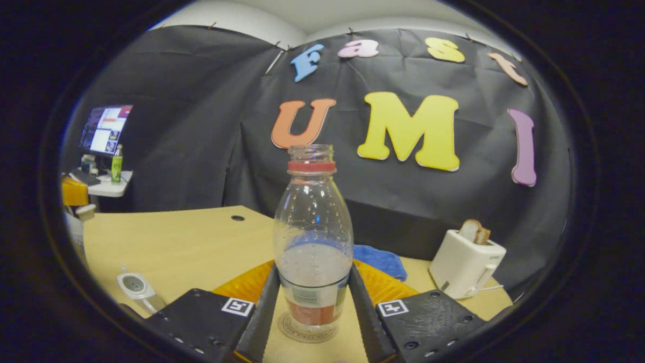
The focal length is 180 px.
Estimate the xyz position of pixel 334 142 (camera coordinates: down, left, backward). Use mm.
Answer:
(-182, -51, -703)

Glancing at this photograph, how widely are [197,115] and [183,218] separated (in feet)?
2.445

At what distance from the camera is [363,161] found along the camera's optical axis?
63.6cm

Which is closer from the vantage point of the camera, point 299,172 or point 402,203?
point 299,172

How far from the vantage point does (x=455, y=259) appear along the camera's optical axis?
29.2cm

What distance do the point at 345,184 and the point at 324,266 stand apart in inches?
21.88

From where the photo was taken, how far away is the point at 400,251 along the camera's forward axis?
535 millimetres

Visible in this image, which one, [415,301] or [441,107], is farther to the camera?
[441,107]

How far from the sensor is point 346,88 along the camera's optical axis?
71.5 centimetres

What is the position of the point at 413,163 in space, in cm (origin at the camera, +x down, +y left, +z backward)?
(-7.6, -31.1, -55.1)

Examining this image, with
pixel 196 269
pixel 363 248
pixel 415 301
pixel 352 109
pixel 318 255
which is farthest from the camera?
pixel 352 109

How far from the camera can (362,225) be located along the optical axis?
601 mm

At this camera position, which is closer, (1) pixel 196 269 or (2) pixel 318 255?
(2) pixel 318 255

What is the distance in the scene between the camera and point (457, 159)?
0.471 metres

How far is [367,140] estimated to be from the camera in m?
0.640

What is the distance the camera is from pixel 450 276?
27.2 cm

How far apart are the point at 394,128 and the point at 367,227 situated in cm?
42.1

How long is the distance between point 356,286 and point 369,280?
1.0 centimetres

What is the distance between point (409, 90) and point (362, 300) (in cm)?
78.8

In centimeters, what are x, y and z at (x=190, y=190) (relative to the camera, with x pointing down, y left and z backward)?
(3.3, 72.4, -78.0)

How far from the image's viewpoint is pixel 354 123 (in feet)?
2.232

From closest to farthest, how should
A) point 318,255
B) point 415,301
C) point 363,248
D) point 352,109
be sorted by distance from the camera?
point 415,301
point 318,255
point 363,248
point 352,109

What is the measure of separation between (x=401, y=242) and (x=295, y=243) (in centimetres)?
55.9
